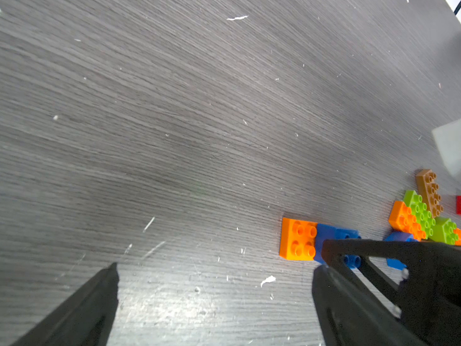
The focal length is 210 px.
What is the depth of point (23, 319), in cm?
11.0
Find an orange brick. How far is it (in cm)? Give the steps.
Location: (298, 240)
Edge pixels: (280, 238), (314, 241)
Span in pixels = √((314 − 280)² + (241 − 238)²) = 34 px
True span ≈ 3.1 cm
Distance from the camera = focal length × true span ÷ span in pixels = 210 × 3.1 ÷ 34 = 19.1 cm
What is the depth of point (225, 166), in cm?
17.1
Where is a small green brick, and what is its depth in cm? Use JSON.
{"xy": [413, 199], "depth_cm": 29.2}
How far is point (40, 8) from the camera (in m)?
0.12
